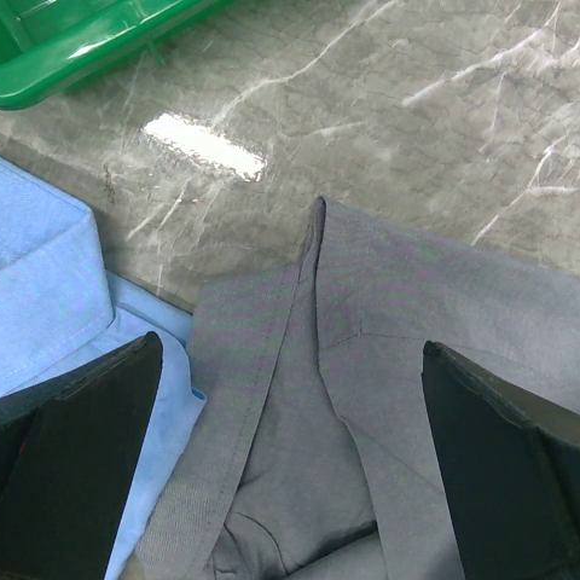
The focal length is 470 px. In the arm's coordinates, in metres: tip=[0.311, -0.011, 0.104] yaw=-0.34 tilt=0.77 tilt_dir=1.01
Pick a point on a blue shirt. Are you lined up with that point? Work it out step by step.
Blue shirt: at (33, 307)
Going straight down, the gripper lands at: (263, 306)
Offset right in the picture ~ -0.095 m
Offset up in the picture ~ 0.006 m
Picture right, in the arm's axes = (cos(yaw), sin(yaw)) = (cos(-0.34), sin(-0.34)) = (0.943, -0.333)
Picture up, in the arm's axes = (-sin(yaw), cos(yaw)) = (0.333, 0.943)
Move = offset right * picture right + offset up * picture up = -0.095 * (0.943, -0.333) + 0.006 * (0.333, 0.943) = (-0.088, 0.037) m
Target = tip + move = (0.311, -0.011) + (-0.088, 0.037) = (0.223, 0.026) m
Length of the move = sqrt((-0.088)**2 + 0.037**2) = 0.095 m
Lined up (within 0.02 m)? 0.095 >= 0.02, so no
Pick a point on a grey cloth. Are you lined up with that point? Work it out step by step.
Grey cloth: at (306, 477)
Going straight down, the gripper lands at: (263, 306)
Offset right in the picture ~ 0.025 m
Offset up in the picture ~ -0.096 m
Picture right, in the arm's axes = (cos(yaw), sin(yaw)) = (cos(-0.34), sin(-0.34)) = (0.943, -0.333)
Picture up, in the arm's axes = (-sin(yaw), cos(yaw)) = (0.333, 0.943)
Move = offset right * picture right + offset up * picture up = 0.025 * (0.943, -0.333) + (-0.096) * (0.333, 0.943) = (-0.008, -0.099) m
Target = tip + move = (0.311, -0.011) + (-0.008, -0.099) = (0.303, -0.110) m
Length of the move = sqrt((-0.008)**2 + (-0.099)**2) = 0.099 m
Lined up (within 0.02 m)? 0.099 >= 0.02, so no
